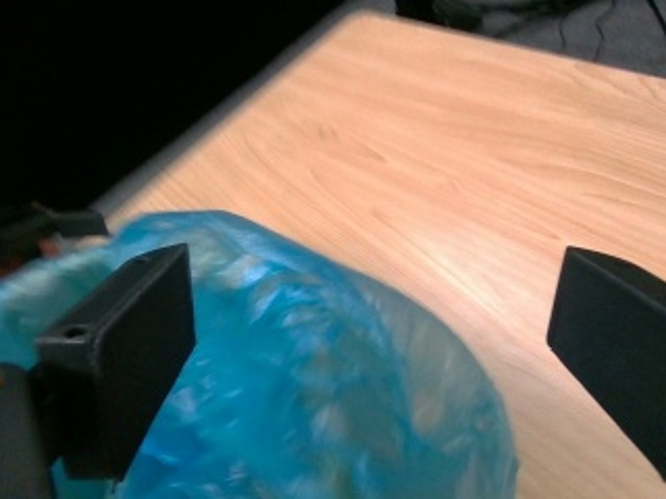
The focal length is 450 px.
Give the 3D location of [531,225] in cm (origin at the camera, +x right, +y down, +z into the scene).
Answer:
(15.6, -1.9, 35.8)

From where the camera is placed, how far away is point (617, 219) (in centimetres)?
33.8

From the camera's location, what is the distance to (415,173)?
426 millimetres

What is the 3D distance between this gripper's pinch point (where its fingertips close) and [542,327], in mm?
246

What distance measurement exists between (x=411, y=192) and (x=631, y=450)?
24.9 centimetres

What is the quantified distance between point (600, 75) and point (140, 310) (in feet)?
1.58

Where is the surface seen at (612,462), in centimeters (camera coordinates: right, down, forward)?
(15.8, 12.1, 25.7)

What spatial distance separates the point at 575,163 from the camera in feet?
1.24

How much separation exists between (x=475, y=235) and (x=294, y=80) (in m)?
0.34

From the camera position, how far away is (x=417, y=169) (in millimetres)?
429

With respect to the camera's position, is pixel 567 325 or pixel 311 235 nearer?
pixel 567 325

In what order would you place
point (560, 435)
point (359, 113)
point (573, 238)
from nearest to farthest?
point (560, 435)
point (573, 238)
point (359, 113)

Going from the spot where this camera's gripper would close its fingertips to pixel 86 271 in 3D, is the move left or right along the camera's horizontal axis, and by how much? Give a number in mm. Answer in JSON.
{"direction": "left", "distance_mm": 112}

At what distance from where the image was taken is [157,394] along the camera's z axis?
8.0 cm

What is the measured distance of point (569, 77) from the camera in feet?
1.42

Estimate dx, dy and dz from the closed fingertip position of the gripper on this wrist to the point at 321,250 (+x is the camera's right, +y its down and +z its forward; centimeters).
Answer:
(-1.8, -0.5, 29.7)

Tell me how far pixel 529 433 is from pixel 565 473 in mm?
27

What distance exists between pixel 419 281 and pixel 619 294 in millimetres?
284

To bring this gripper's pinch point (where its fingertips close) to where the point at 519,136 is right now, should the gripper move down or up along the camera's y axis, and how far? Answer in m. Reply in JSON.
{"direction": "up", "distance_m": 0.110}

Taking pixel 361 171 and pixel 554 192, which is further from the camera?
pixel 361 171

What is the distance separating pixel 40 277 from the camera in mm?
192

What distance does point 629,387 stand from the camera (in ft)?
0.25

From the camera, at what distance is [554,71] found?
44.5 cm

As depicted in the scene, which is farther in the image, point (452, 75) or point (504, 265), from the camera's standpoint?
point (452, 75)

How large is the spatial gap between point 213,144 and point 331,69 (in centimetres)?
17.6

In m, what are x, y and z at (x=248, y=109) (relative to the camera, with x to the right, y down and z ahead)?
(-0.108, -0.180, 0.577)

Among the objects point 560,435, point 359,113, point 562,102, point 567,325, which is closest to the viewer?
point 567,325
